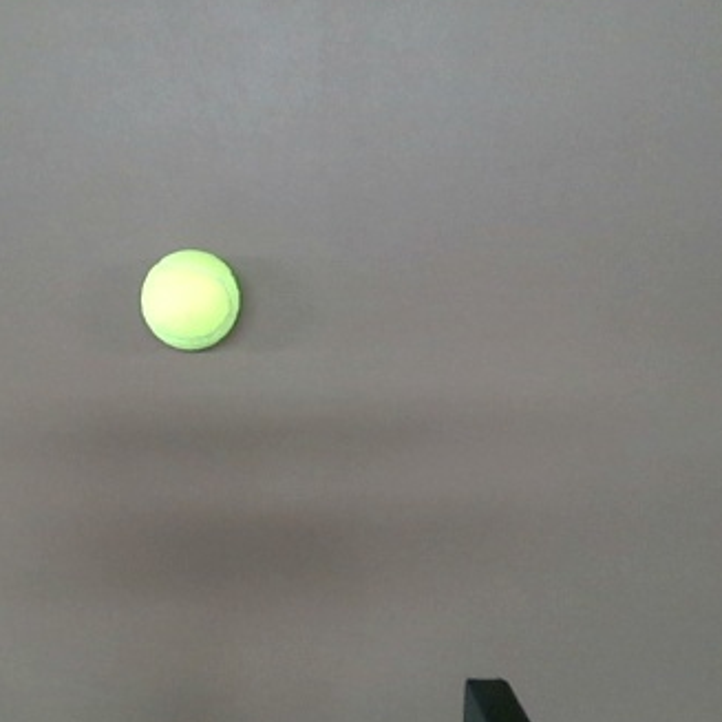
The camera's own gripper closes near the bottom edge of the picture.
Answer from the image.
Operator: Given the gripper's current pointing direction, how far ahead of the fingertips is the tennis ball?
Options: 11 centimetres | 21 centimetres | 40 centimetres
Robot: 40 centimetres
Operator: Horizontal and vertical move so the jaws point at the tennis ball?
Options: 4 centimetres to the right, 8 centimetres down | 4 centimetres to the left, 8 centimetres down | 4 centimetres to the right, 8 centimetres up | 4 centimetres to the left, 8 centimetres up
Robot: 4 centimetres to the left, 8 centimetres up
